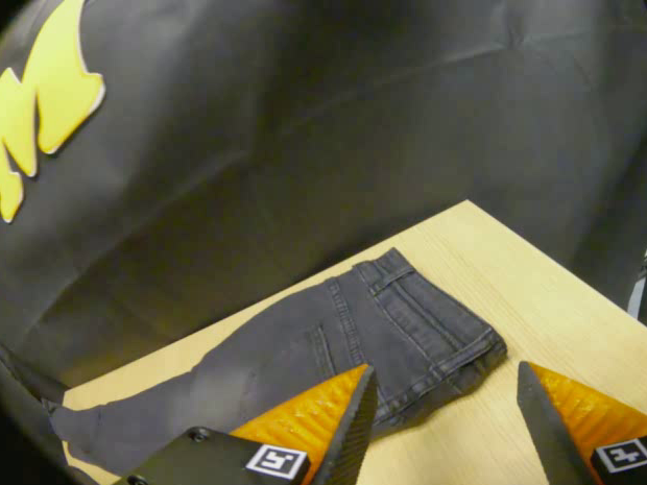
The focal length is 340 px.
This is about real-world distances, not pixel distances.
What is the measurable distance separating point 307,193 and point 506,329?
0.244 meters

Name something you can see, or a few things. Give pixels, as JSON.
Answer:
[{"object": "light wooden table", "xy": [524, 288]}]

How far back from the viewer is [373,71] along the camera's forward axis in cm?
30.6

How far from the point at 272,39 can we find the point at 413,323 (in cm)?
30.8

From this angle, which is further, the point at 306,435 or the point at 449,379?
the point at 449,379

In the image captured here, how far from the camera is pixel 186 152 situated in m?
0.299

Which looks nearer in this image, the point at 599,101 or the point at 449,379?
the point at 449,379

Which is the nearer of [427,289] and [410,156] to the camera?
[427,289]

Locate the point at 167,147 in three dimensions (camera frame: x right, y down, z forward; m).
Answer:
(-0.162, -0.098, 0.294)

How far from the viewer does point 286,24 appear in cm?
25.9

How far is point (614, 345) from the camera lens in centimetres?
13.4

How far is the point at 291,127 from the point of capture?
0.316m

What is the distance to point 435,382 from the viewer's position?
0.176m

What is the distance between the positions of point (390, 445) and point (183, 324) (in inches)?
12.51

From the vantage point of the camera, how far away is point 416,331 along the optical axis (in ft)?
0.720

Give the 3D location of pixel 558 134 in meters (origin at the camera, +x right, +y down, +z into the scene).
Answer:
(0.291, -0.164, 0.329)

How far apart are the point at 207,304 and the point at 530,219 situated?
0.441 metres

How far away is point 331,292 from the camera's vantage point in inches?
12.26
